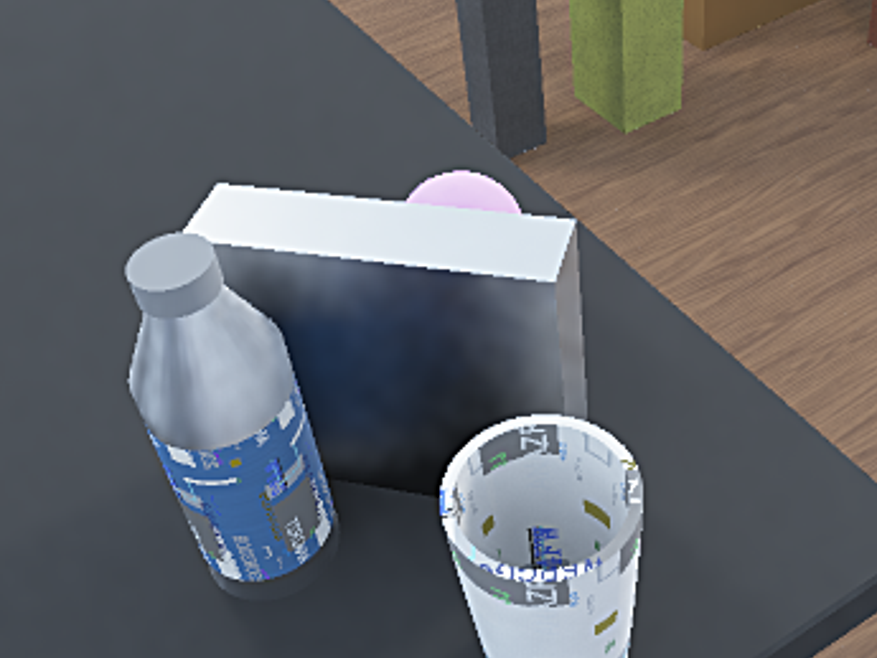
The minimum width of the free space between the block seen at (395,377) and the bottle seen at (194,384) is 0.8cm.
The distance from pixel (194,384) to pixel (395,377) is 8.8cm.
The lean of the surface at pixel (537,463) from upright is 3 degrees.
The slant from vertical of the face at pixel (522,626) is 4 degrees.
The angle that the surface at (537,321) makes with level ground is 90 degrees.
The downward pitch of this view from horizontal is 44 degrees.
